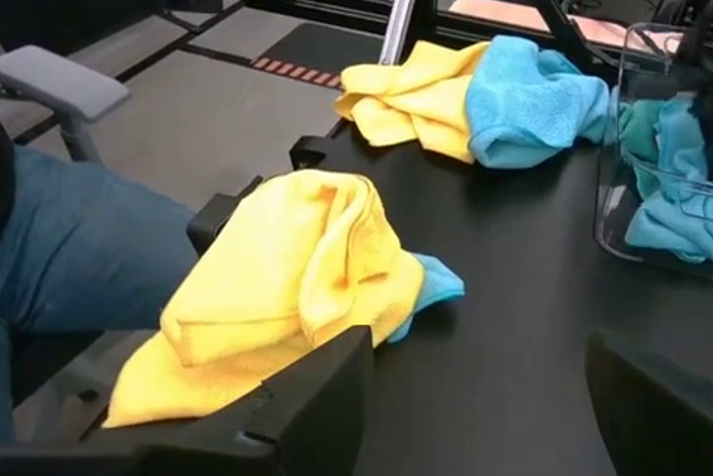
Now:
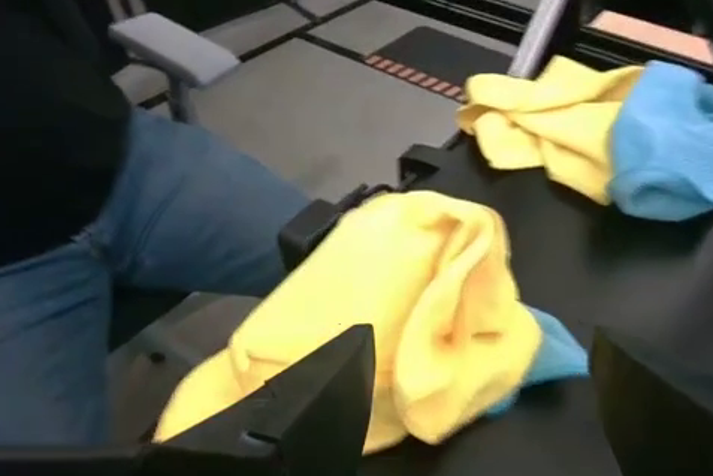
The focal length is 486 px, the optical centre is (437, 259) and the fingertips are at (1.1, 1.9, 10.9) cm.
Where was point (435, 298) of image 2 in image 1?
[325, 253]
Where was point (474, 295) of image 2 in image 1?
[358, 246]
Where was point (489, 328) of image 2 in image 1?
[375, 270]
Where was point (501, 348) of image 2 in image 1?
[389, 284]
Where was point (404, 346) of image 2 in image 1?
[304, 295]
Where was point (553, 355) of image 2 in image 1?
[435, 285]
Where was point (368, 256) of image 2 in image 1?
[265, 229]
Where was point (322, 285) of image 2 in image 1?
[230, 258]
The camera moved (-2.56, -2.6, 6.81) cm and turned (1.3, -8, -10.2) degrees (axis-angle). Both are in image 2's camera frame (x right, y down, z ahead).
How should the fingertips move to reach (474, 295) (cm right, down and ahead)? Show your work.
Same point in image 1: (358, 246)
Lens distortion: small
Without the rotation = (358, 246) rotated by (-1.3, 8, 10.2) degrees = (429, 249)
Parallax in y = 249 - 295 = -46 px
Pixels from centre = 249 - 259 = -10 px
Depth = (focal length * move down - pixels from centre * move ahead) / parallax = (486 * (-2.6) - (-10) * 6.81) / (-46) = (-1263.6 - (-68.1)) / (-46) = -1195.5 / (-46) = 26.0 cm
Right of the camera = (x - centre x) * depth / focal length = (474 - 437) * 26.0 / 486 = 2.0 cm
Down from the camera = (y - centre y) * depth / focal length = (295 - 259) * 26.0 / 486 = 1.9 cm
From the fingertips = (right, down, depth) - fingertips = (2.0, 1.9, 26.0) - (1.1, 1.9, 10.9) = (0.9, 0.0, 15.1) cm
Between the fingers? no
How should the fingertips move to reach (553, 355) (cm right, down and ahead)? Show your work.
Same point in image 1: (435, 285)
Lens distortion: small
Without the rotation = (435, 285) rotated by (-1.3, 8, 10.2) degrees = (497, 302)
Parallax in x = 497 - 553 = -56 px
Pixels from centre = 497 - 437 = 60 px
Depth = (focal length * move right - pixels from centre * move ahead) / parallax = (486 * (-2.56) - 60 * 6.81) / (-56) = (-1244.16 - 408.6) / (-56) = -1652.76 / (-56) = 29.5 cm
Right of the camera = (x - centre x) * depth / focal length = (553 - 437) * 29.5 / 486 = 7.0 cm
Down from the camera = (y - centre y) * depth / focal length = (355 - 259) * 29.5 / 486 = 5.8 cm
From the fingertips = (right, down, depth) - fingertips = (7.0, 5.8, 29.5) - (1.1, 1.9, 10.9) = (5.9, 3.9, 18.6) cm
Between the fingers? no
